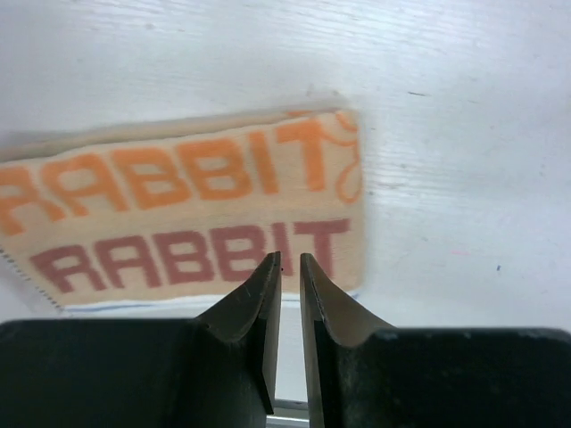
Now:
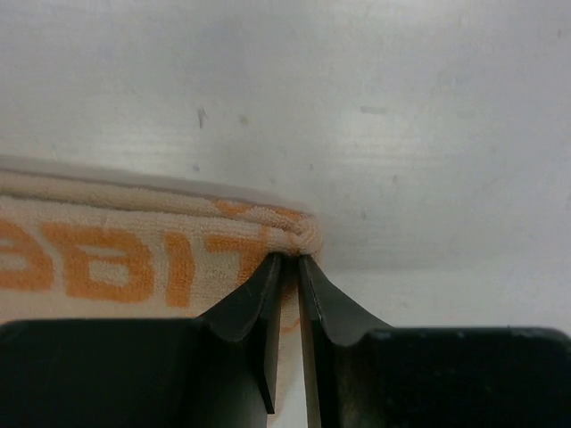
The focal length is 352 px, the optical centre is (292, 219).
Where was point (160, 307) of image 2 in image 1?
[262, 218]
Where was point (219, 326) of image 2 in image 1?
on the gripper
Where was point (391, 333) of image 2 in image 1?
on the gripper
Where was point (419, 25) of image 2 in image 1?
[450, 49]
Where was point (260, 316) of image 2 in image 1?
on the gripper
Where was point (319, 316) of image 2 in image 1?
on the gripper
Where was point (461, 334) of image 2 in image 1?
on the gripper
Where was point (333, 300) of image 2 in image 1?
on the gripper
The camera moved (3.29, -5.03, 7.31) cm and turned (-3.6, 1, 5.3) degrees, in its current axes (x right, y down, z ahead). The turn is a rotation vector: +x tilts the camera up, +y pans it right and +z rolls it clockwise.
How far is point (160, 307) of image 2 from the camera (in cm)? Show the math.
Match in image 1: (262, 218)
Lens distortion: small
Without the rotation = (262, 218) rotated by (3.6, -1, -5.3) degrees = (255, 199)
Parallax in y = 199 - 307 = -108 px
Pixels from centre = 199 - 219 = -20 px
Depth = (focal length * move down - pixels from centre * move ahead) / parallax = (352 * (-5.03) - (-20) * 7.31) / (-108) = (-1770.56 - (-146.2)) / (-108) = -1624.36 / (-108) = 15.0 cm
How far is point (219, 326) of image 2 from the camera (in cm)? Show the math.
Match in image 1: it moves with the camera, so can't triangulate
Estimated depth ≈ 7.4 cm
